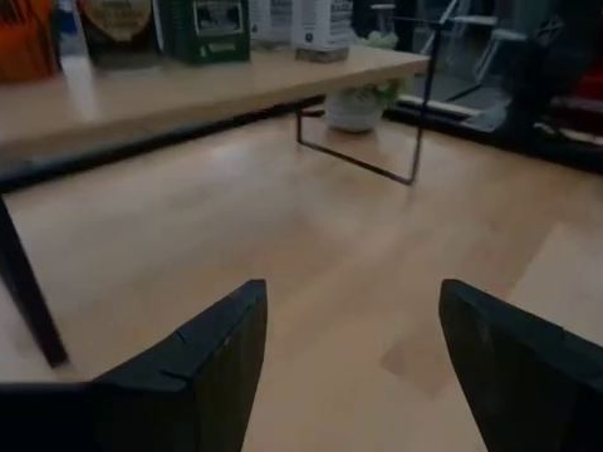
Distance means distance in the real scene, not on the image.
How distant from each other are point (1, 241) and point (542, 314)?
35.6 centimetres

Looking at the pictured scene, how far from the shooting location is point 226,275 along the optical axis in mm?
345

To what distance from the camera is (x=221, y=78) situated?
309 mm

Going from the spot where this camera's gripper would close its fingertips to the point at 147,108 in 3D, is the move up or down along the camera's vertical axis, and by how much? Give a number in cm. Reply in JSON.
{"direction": "up", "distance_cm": 8.9}

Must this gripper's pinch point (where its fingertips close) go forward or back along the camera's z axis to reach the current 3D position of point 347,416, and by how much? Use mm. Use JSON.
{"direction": "forward", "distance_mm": 128}

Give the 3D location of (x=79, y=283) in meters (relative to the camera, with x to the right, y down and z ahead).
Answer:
(-0.179, 0.046, 0.334)

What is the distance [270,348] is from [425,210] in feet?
0.810

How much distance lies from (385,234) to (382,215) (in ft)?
0.120

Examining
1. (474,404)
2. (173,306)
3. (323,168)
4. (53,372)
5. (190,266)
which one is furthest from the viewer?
(323,168)

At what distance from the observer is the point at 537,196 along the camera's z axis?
1.561 feet

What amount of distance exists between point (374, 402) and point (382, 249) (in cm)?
16.4

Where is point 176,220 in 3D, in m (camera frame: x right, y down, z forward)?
(-0.126, -0.006, 0.416)

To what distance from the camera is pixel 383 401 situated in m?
0.245

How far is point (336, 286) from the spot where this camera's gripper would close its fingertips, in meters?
0.228

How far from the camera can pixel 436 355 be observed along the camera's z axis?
0.900 feet

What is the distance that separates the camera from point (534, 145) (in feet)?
1.881

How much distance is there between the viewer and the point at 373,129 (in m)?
0.656

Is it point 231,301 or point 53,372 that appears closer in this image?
point 231,301

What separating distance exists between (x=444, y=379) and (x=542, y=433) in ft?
0.695

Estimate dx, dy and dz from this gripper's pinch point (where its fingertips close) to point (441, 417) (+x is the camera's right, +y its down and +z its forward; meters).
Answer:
(0.069, 0.094, 0.128)

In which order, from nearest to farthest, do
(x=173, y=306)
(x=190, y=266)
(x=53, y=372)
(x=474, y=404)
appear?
(x=474, y=404) < (x=53, y=372) < (x=173, y=306) < (x=190, y=266)

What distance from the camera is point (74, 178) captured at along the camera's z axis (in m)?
0.493

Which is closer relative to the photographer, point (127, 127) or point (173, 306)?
point (127, 127)

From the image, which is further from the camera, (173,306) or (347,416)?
(173,306)

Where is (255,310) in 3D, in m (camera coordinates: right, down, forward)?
(-0.010, 0.019, 0.092)

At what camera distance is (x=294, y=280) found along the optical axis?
340 mm

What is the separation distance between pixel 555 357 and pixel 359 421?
195mm
